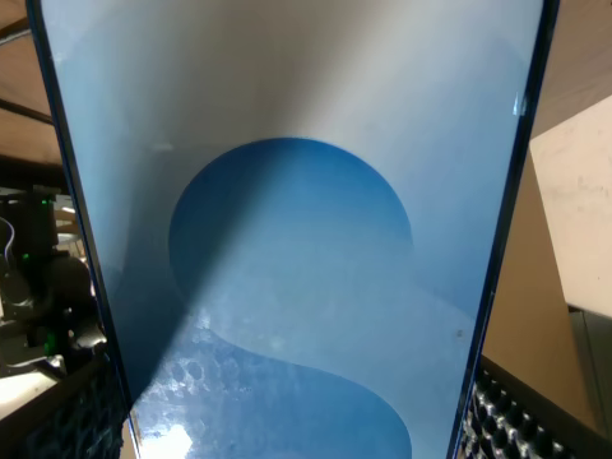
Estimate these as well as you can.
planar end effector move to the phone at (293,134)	0.1 centimetres to the right / 5.6 centimetres up
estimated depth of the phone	6.8 centimetres
